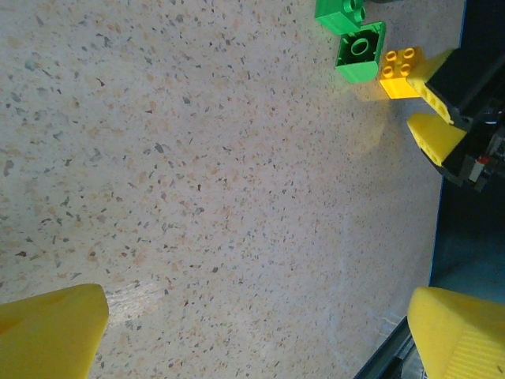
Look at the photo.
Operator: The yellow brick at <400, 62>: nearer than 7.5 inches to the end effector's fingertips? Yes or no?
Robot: no
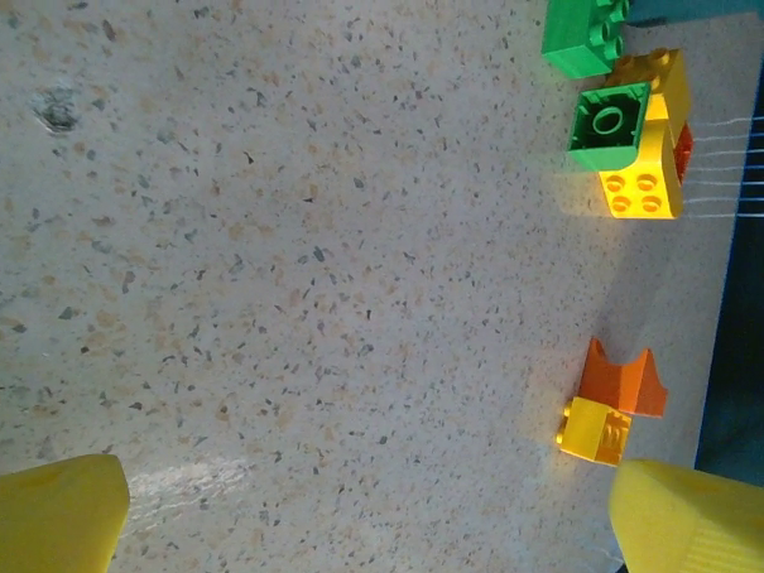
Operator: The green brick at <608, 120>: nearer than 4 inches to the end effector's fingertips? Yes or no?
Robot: no
